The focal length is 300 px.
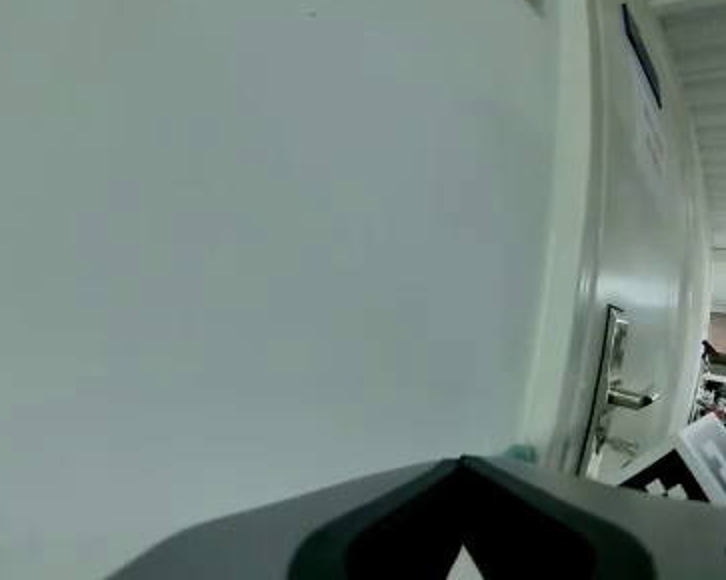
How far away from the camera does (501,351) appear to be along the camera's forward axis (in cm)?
21.5

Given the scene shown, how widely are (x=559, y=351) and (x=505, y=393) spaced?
64 millimetres

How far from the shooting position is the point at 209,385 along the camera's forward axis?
12.9 centimetres

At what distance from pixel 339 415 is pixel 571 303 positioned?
0.687 ft

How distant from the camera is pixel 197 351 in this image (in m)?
0.127

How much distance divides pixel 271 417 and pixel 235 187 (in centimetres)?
10.3

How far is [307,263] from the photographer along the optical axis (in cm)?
14.6

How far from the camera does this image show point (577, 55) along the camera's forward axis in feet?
0.739

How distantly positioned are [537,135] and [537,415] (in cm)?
26.0

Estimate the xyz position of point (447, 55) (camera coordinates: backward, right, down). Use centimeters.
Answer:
(-17.3, 4.6, -16.1)

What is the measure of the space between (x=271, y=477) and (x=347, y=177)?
0.153 meters

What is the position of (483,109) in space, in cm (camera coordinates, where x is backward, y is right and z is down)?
(-19.1, 7.9, -13.5)

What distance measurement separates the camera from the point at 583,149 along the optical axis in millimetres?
219

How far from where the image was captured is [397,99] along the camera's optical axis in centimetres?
16.0

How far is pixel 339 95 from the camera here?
0.479 ft

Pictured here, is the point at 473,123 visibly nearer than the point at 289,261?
No

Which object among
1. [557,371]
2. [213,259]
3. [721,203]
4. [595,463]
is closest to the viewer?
[213,259]

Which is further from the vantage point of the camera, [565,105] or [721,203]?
[721,203]

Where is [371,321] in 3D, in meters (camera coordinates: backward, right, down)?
(-0.163, 0.004, 0.016)

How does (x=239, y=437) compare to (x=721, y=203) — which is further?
(x=721, y=203)

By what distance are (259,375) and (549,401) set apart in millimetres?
234

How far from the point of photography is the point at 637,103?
36.3 centimetres

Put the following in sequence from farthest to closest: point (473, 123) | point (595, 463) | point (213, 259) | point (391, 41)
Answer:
point (595, 463)
point (473, 123)
point (391, 41)
point (213, 259)
